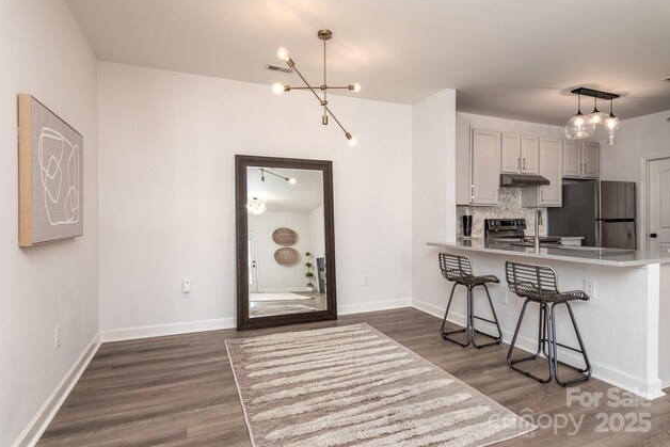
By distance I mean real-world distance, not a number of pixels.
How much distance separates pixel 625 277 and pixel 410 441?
76.7 inches

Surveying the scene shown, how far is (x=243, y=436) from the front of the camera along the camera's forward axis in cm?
202

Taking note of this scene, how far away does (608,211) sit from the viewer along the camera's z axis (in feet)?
16.5

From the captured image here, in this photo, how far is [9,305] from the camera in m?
1.77

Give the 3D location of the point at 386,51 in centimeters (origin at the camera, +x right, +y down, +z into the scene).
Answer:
(48, -158, 334)

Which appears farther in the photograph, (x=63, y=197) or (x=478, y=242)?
(x=478, y=242)

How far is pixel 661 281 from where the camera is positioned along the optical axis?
99.7 inches

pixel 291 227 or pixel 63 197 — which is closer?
pixel 63 197

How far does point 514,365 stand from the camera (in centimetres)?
296

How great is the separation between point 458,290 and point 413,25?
9.13 ft

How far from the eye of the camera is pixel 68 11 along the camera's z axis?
2669mm

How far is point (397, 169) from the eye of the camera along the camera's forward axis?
4842mm

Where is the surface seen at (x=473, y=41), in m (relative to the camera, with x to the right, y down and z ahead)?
(1.18, -1.56, 3.11)

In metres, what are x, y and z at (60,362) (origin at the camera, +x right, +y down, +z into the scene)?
(-1.85, 0.93, 2.45)

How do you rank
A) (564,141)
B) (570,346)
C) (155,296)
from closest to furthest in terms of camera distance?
1. (570,346)
2. (155,296)
3. (564,141)

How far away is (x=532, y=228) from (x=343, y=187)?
3286 millimetres

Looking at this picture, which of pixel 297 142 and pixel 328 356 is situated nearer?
pixel 328 356

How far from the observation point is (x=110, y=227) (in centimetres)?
356

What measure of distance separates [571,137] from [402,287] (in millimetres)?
2587

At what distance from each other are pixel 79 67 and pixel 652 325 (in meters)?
4.67

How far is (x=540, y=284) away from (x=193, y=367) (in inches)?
109

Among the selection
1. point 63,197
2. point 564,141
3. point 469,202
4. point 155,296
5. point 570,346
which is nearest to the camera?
point 63,197

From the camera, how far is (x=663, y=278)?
8.33 feet
